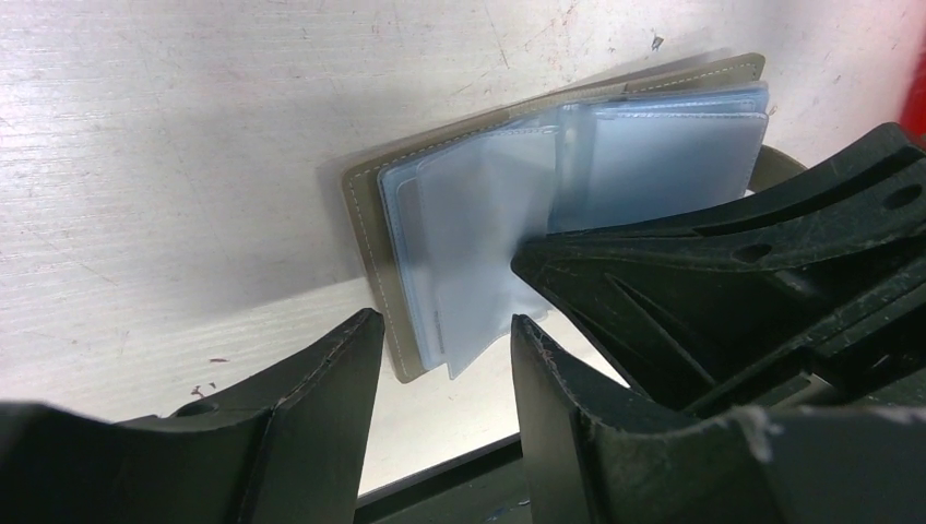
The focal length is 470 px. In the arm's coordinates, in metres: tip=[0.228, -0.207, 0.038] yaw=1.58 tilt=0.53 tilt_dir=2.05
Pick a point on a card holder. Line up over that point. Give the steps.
Card holder: pixel (372, 234)
Spot straight below the gripper: (414, 278)
Gap right in the image ≈ -0.011 m
Gap up in the image ≈ 0.017 m
Image right, in the arm's axes = (cos(yaw), sin(yaw)) = (cos(1.58), sin(1.58)) = (-0.009, 1.000)
Image up, in the arm's axes = (-sin(yaw), cos(yaw)) = (-1.000, -0.009)
Move = gap right × image right + gap up × image up = -0.011 × (-0.009, 1.000) + 0.017 × (-1.000, -0.009) = (-0.017, -0.011) m
Goal = tip + move = (0.228, -0.207) + (-0.017, -0.011) = (0.211, -0.218) m
Distance to move = √((-0.017)² + (-0.011)²) = 0.02025 m
Lined up before the move (within 0.02 m)? 0.02025 ≥ 0.02, so no
